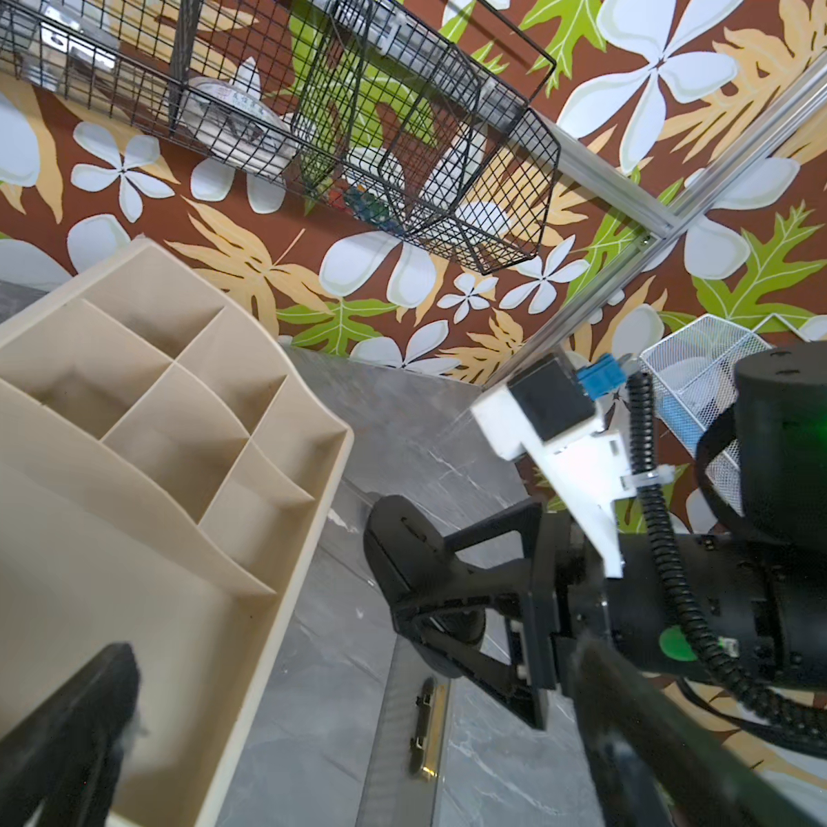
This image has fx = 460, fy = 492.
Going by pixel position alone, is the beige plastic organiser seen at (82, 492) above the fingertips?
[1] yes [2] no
[1]
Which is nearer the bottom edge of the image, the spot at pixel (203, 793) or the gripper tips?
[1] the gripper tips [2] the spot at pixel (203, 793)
[2]
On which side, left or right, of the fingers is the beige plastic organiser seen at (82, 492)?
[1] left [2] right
[1]
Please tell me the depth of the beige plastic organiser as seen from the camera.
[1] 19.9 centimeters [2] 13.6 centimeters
[1]
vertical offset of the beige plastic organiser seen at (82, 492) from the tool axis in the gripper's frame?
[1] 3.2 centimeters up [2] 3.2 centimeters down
[2]
